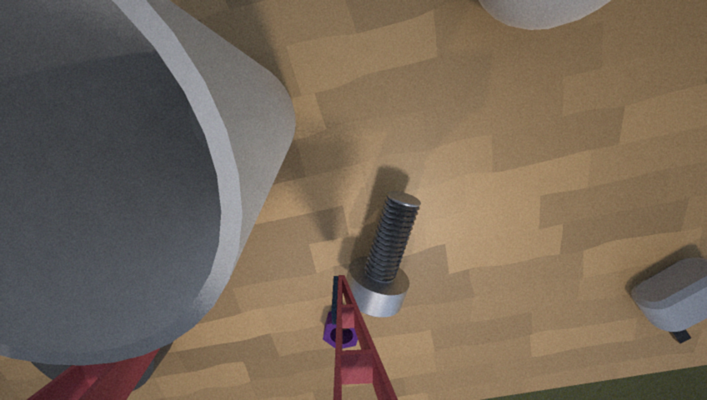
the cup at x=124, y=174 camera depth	9.2 cm
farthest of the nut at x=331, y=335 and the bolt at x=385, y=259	The nut
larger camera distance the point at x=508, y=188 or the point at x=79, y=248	The point at x=508, y=188
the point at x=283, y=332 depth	17.5 cm
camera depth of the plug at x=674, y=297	14.5 cm
